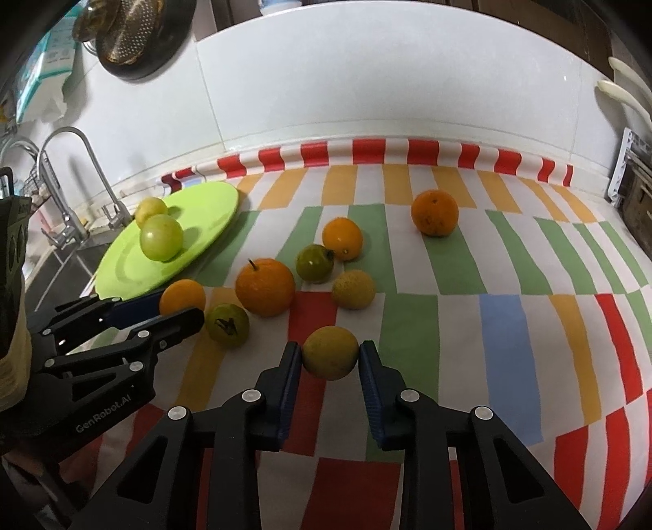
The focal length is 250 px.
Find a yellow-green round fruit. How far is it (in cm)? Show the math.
Pixel: (329, 356)
Edges: (324, 378), (336, 326)
Span in the image = √((336 - 324)² + (378 - 326)²) = 53 px
Physical span ≈ 2.5 cm
Distance from the camera = focal length · physical span / span in the image = 250 · 2.5 / 53 = 11.8 cm
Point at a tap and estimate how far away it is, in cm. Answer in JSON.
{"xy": [123, 217], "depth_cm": 34.3}
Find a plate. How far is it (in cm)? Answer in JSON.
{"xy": [204, 208], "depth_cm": 28.7}
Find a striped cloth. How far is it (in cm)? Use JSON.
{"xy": [524, 313], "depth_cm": 14.1}
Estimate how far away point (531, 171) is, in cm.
26.2
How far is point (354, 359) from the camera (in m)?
0.113
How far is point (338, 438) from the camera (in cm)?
11.3
